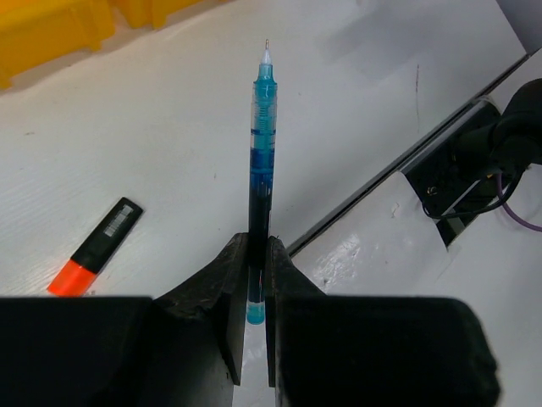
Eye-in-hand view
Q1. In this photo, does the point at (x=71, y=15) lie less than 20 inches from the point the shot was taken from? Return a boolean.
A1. true

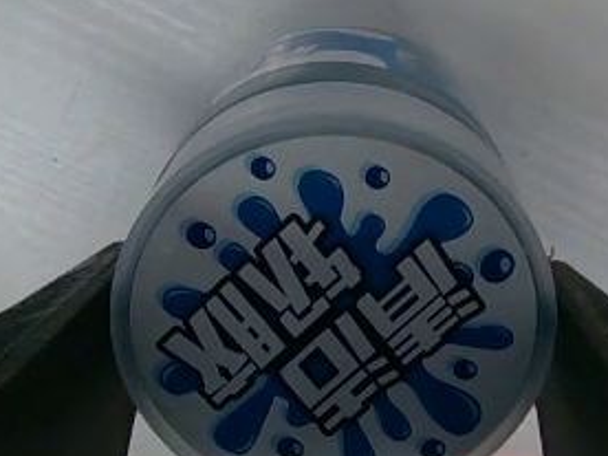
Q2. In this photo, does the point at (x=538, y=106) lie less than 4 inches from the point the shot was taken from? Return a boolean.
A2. false

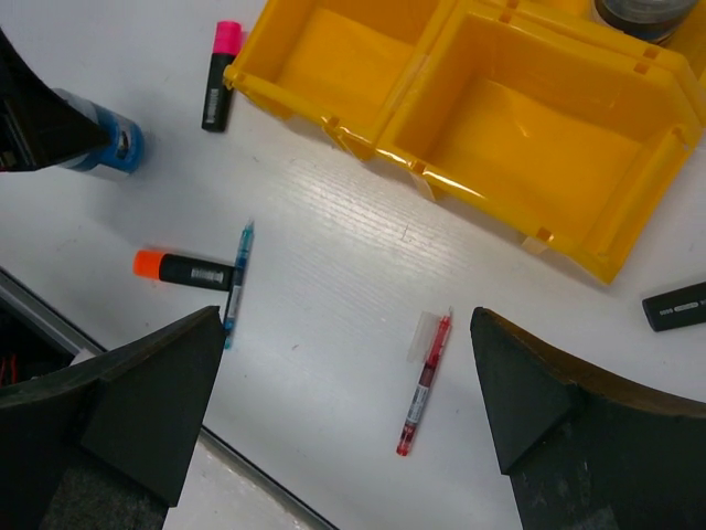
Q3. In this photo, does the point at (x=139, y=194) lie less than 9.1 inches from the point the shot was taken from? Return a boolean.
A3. false

